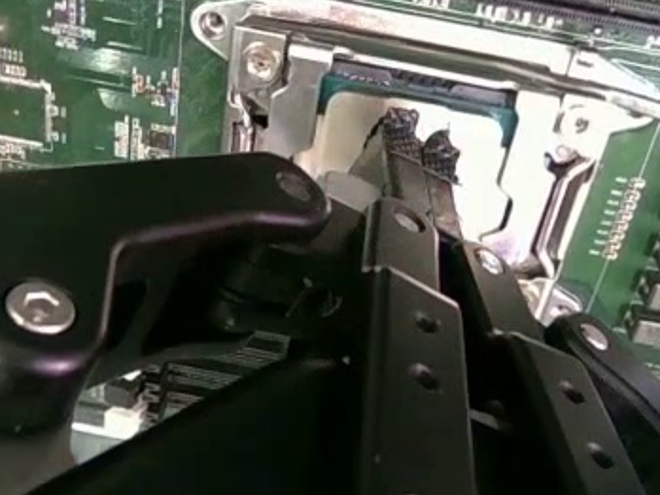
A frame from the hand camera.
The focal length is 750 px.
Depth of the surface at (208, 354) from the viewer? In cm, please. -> 11.0
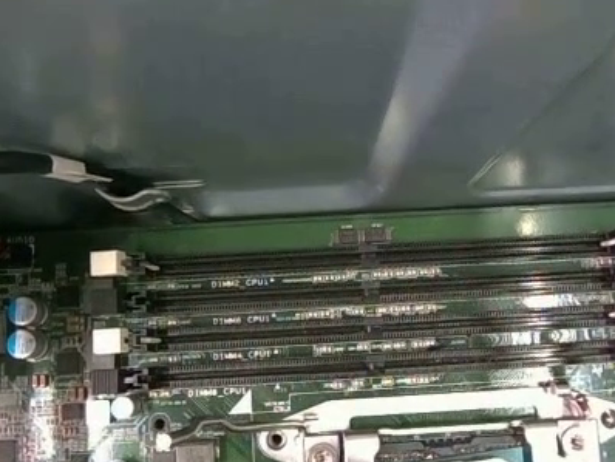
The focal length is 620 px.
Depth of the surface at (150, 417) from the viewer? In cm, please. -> 16.8
